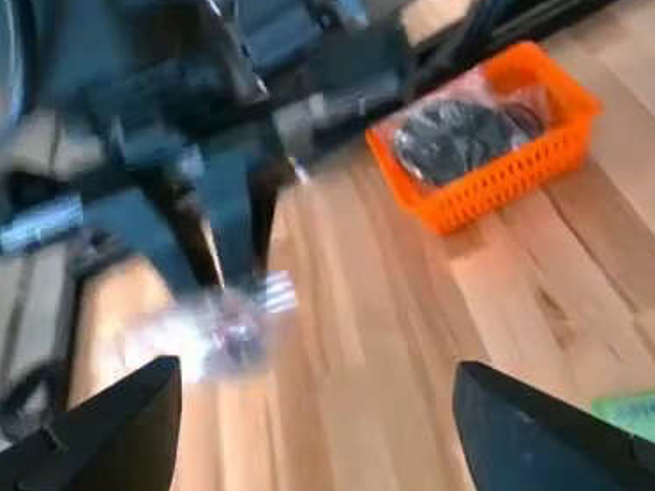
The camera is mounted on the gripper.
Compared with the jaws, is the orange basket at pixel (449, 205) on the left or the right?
right
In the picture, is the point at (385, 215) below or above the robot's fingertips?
above
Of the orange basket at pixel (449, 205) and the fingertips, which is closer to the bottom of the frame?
the fingertips
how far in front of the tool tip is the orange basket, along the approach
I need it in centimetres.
35.2
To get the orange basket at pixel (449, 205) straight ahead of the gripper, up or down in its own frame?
down
